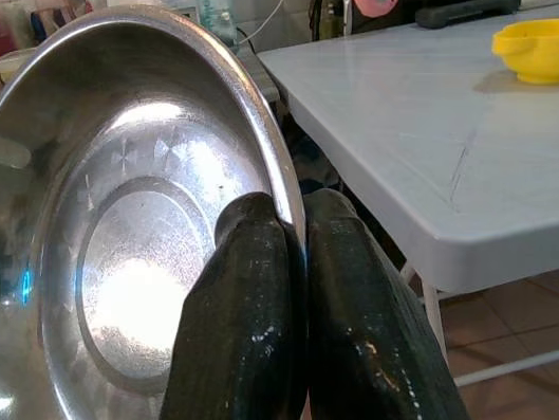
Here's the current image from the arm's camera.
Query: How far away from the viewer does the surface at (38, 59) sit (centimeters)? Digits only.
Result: 13.7
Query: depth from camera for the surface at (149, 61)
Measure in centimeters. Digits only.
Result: 13.0
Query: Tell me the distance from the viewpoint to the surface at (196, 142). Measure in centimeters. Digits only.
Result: 13.8
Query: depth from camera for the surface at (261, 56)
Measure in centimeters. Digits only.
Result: 83.9
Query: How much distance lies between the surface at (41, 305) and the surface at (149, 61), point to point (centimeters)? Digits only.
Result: 11.3
